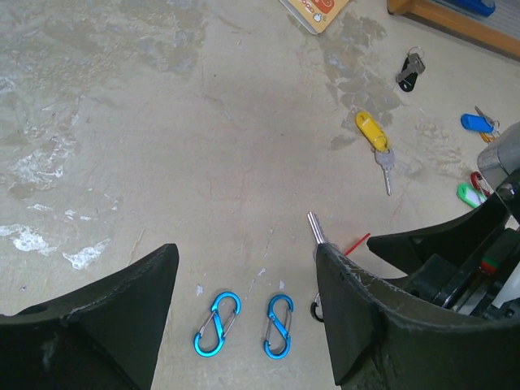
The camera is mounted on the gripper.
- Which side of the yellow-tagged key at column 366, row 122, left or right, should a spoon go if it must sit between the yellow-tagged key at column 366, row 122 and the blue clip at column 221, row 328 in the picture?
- left
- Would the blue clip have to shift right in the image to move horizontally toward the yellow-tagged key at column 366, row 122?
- yes
